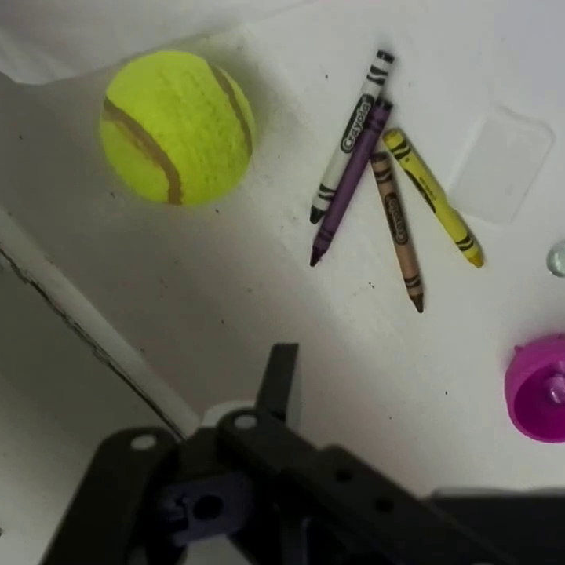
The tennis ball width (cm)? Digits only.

5.8

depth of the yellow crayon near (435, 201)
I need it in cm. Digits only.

28.3

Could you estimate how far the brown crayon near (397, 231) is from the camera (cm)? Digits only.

28.9

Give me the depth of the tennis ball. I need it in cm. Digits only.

21.3

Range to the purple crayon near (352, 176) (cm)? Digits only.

27.8

